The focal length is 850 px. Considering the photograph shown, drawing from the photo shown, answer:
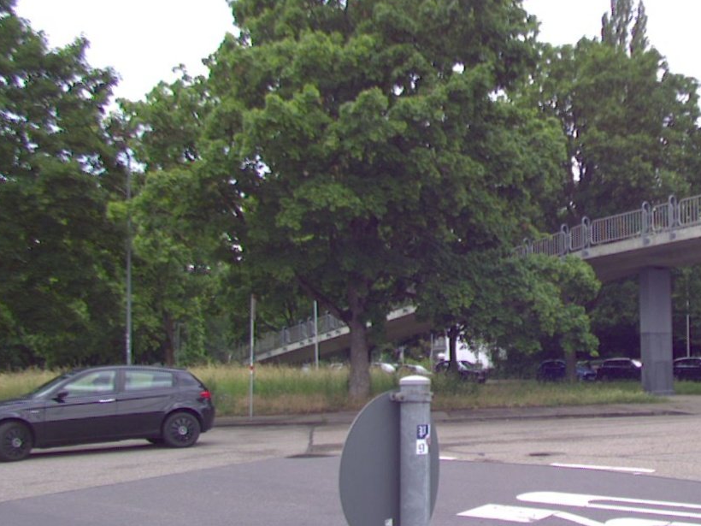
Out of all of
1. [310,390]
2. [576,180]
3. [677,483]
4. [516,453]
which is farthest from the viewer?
[576,180]

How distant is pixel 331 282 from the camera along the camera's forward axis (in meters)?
22.9

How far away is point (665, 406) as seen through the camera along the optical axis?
2437 cm

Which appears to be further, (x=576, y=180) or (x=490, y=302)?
(x=576, y=180)

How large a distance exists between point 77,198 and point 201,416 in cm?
1041

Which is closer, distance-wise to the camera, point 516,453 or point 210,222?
point 516,453

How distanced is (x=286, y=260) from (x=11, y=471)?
1027 centimetres

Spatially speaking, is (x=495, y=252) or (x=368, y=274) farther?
(x=495, y=252)

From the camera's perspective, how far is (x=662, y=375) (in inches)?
1111

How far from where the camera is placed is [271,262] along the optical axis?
880 inches

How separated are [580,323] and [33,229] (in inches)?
644

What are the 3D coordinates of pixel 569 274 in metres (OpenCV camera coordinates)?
(6.84, 0.28, 26.06)

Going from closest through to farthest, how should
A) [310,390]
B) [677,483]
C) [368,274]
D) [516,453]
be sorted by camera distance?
[677,483] → [516,453] → [368,274] → [310,390]

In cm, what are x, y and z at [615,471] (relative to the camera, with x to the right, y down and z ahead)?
(327, 250, 1006)

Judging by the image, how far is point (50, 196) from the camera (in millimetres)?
23297

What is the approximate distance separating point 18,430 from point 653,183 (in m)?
25.6

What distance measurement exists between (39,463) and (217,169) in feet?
26.9

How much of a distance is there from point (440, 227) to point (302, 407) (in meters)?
6.97

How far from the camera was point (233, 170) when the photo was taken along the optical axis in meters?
20.3

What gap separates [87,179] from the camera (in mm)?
28162

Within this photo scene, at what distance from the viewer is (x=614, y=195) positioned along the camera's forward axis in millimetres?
39702

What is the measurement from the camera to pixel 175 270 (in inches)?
2038

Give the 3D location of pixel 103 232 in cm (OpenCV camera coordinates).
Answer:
(-646, -73, 2485)
